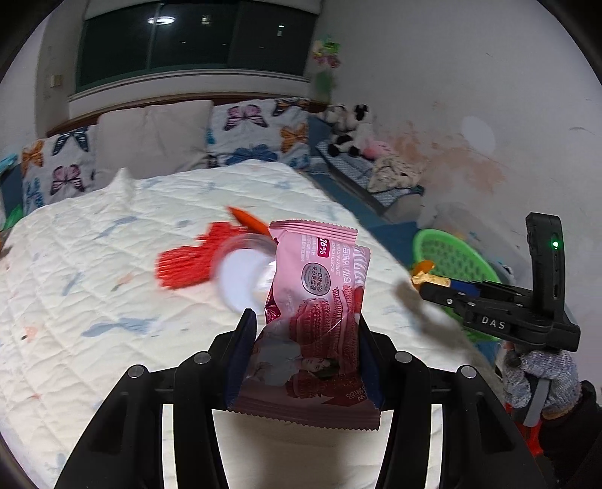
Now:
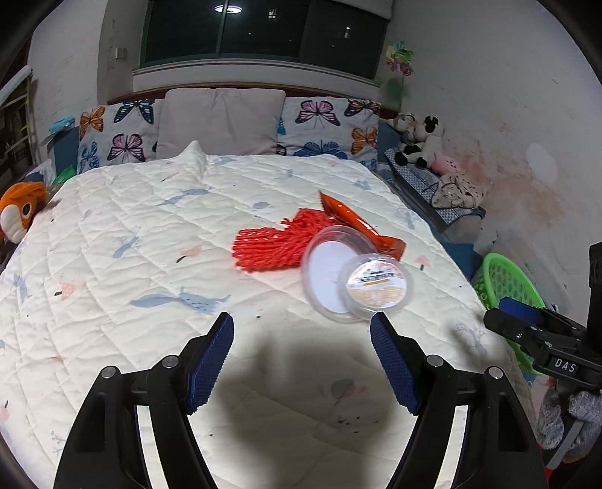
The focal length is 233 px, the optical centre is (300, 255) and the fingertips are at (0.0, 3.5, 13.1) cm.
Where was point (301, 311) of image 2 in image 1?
[222, 318]
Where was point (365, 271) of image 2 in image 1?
[270, 273]
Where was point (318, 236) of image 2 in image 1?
[226, 247]
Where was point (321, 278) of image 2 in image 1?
[234, 285]
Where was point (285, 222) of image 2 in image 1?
[200, 238]
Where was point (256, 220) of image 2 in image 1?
[180, 239]
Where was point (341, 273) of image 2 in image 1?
[251, 277]
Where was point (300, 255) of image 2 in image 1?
[213, 267]
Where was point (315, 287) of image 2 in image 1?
[229, 295]
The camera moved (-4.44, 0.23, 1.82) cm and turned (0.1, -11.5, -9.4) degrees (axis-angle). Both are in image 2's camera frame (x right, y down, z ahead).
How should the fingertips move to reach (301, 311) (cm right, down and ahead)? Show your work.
In image 1: (222, 318)
Lens distortion: too large to triangulate
Depth ~ 21.6 cm
Right of the camera = (x - centre x) * depth / focal length = (301 - 300) * 21.6 / 233 = 0.1 cm
Down from the camera = (y - centre y) * depth / focal length = (311 - 255) * 21.6 / 233 = 5.2 cm
From the fingertips = (right, down, depth) - fingertips = (0.1, 5.2, 21.6) - (0.0, 3.5, 13.1) = (0.1, 1.7, 8.5) cm
Is that point where the fingertips would close? no
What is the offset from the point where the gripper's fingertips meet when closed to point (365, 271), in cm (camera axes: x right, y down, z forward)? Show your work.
In image 1: (270, 273)
Lens distortion: small
With the camera's turn undone = (270, 273) rotated by (-0.1, 11.5, 9.4) degrees = (314, 272)
Disparity in x = 314 - 365 = -51 px
Pixels from centre = 314 - 300 = 14 px
Depth = (focal length * move right - pixels from centre * move ahead) / disparity = (233 * (-4.44) - 14 * 1.82) / (-51) = (-1034.52 - 25.48) / (-51) = -1060 / (-51) = 20.8 cm
Right of the camera = (x - centre x) * depth / focal length = (365 - 300) * 20.8 / 233 = 5.8 cm
Down from the camera = (y - centre y) * depth / focal length = (271 - 255) * 20.8 / 233 = 1.4 cm
From the fingertips = (right, down, depth) - fingertips = (5.8, 1.4, 20.8) - (0.0, 3.5, 13.1) = (5.8, -2.1, 7.7) cm
Is that point where the fingertips would close? no
